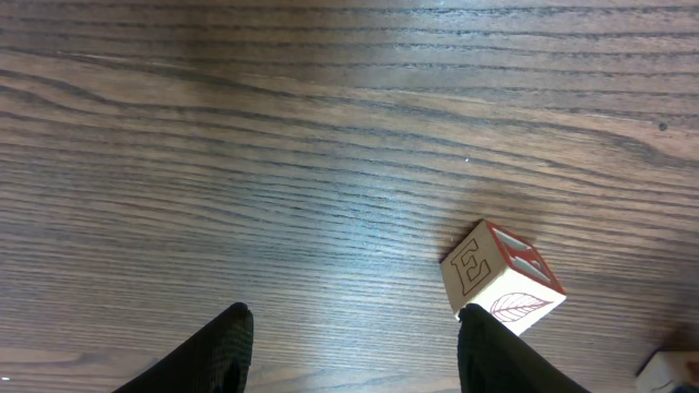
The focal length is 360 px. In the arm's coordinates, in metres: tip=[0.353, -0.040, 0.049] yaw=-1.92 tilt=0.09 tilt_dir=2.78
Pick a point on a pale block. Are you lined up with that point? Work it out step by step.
Pale block: at (498, 276)
Where the gripper would land: (349, 207)
Gap right in the image ≈ 0.054 m
Gap up in the image ≈ -0.011 m
Image right, in the arm's axes = (cos(yaw), sin(yaw)) = (cos(-1.92), sin(-1.92)) = (-0.342, -0.940)
Image up, in the arm's axes = (-sin(yaw), cos(yaw)) = (0.940, -0.342)
Move = gap right · image right + gap up · image up = 0.054 · (-0.342, -0.940) + (-0.011) · (0.940, -0.342) = (-0.029, -0.047) m
Goal = tip + move = (0.353, -0.040) + (-0.029, -0.047) = (0.324, -0.087) m
Length of the move = √((-0.029)² + (-0.047)²) = 0.055 m
Lined up (within 0.02 m)? 0.055 ≥ 0.02, so no
